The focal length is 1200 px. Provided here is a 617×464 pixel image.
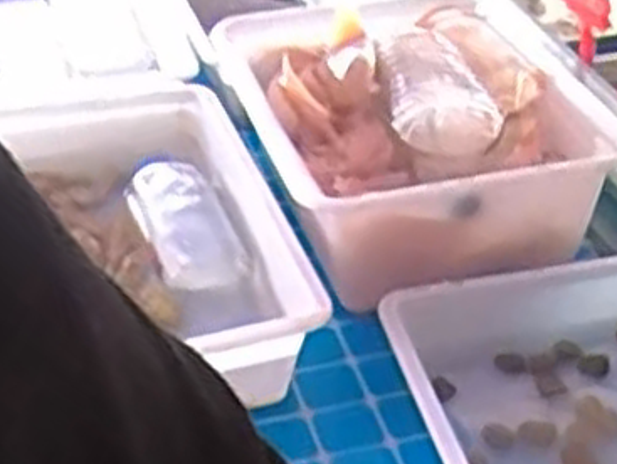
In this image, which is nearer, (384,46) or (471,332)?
(471,332)

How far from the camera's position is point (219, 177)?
1141mm

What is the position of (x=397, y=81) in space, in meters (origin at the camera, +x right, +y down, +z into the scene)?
(0.085, -0.142, 1.138)

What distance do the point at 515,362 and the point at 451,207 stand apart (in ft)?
0.459

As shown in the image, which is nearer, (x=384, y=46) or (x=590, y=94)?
(x=590, y=94)

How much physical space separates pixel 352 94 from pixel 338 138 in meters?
0.080

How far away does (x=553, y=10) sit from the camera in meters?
1.652

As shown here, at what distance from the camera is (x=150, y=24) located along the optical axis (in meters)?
1.456

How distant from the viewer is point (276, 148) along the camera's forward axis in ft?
3.405

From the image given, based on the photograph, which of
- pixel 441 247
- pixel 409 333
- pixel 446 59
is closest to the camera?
pixel 409 333

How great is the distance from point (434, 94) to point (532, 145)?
0.362ft

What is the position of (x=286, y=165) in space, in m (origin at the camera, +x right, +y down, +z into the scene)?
(-0.018, -0.055, 1.004)

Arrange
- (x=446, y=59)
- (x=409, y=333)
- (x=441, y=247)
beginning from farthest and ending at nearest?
(x=446, y=59), (x=441, y=247), (x=409, y=333)

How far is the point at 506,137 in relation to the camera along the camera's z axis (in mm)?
1036

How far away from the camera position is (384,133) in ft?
3.480

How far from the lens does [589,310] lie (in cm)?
97.6

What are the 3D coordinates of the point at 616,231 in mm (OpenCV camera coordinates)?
(297, -1, 1138)

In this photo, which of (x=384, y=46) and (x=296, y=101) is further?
(x=384, y=46)

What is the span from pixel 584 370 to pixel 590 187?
172 mm

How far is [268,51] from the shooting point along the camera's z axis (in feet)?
3.975

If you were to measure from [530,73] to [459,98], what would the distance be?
11.0 centimetres

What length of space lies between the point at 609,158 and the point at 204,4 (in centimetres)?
66.6

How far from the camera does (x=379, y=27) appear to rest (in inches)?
50.68
